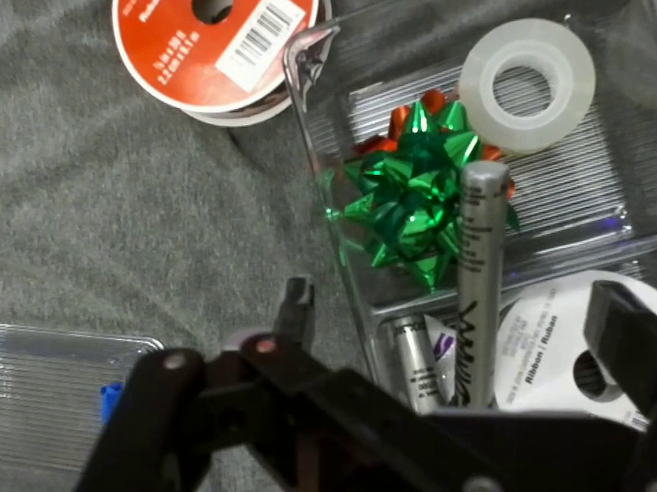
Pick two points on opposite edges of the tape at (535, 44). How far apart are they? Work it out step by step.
True size ≈ 5.5 cm
Edges: (498, 26), (556, 142)
Apparent size = √((556 − 498)² + (142 − 26)²) = 130 px
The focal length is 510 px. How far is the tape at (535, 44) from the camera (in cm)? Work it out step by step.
Depth = focal length × true size / apparent size = 510 × 5.5 / 130 = 21.6 cm
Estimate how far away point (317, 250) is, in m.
0.256
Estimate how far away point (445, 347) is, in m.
0.221
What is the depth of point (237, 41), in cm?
23.3
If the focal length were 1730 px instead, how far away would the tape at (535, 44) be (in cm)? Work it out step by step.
Depth = focal length × true size / apparent size = 1730 × 5.5 / 130 = 73.2 cm
